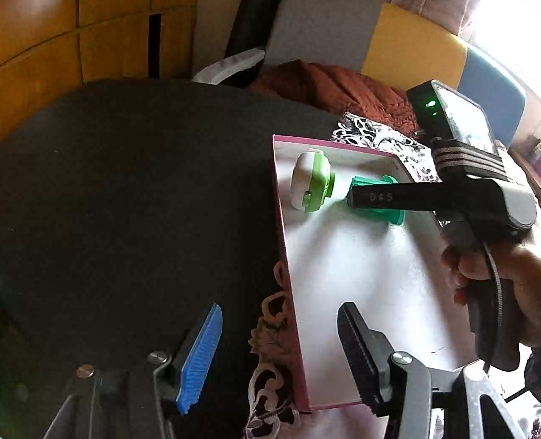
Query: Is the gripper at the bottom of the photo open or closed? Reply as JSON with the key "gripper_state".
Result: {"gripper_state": "open"}
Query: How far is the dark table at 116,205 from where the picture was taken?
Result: It's roughly 0.244 meters from the lens.
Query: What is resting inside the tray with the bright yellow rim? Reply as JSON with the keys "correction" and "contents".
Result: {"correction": "The tray's rim is pinkish red, not bright yellow.", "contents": "a white and green item and a teal green item"}
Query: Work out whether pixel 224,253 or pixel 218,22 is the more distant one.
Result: It's pixel 218,22.
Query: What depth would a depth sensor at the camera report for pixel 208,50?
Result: Estimated at 1.166 meters.
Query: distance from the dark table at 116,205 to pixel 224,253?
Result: Close to 0.135 meters.
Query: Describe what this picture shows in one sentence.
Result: An open gripper with a blue pad on one finger is over a white tray with a pinkish red rim holding two small items, next to a dark surface, while a hand on the right holds a black handheld device.
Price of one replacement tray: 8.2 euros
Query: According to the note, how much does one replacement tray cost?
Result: One replacement tray costs 8.2 euros.
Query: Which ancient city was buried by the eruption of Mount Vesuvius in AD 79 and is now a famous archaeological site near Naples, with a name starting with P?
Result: The city was Pompeii.
